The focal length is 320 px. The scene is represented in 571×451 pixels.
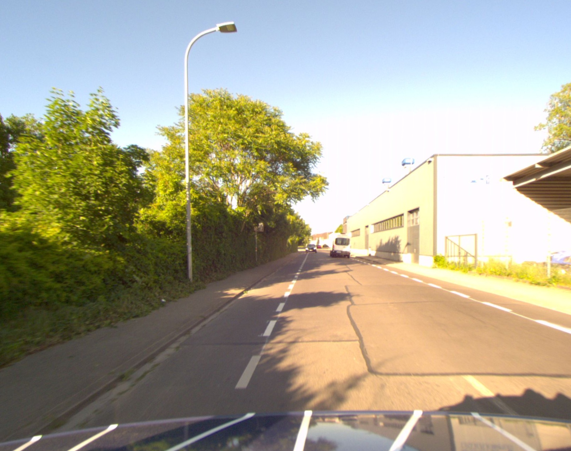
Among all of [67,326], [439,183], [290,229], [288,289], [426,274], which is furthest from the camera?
[290,229]

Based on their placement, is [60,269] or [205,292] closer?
[60,269]

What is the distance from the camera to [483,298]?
8624mm

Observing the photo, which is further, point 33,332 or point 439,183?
point 439,183

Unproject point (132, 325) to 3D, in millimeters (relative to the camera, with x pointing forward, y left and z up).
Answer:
(6604, 3033, -2011)

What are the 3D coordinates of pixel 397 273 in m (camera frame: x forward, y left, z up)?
(16.31, -5.84, -2.48)

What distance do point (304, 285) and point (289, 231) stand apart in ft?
75.8

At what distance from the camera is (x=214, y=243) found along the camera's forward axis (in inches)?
566

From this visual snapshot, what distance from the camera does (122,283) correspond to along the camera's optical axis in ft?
26.3

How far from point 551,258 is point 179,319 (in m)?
14.9

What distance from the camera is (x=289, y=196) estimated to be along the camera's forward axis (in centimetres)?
1607

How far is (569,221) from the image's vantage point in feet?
50.9

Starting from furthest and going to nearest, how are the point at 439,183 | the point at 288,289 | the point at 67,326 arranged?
the point at 439,183
the point at 288,289
the point at 67,326

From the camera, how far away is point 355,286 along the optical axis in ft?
37.7

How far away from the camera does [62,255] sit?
20.8 ft

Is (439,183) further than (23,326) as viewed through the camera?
Yes

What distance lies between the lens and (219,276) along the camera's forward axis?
44.5 feet

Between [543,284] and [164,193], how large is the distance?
1424cm

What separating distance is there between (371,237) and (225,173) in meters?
32.8

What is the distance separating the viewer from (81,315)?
616cm

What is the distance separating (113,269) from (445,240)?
18.8 m

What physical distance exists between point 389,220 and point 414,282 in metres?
22.5

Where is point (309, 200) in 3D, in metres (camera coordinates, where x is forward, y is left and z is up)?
(19.20, -1.49, 1.43)
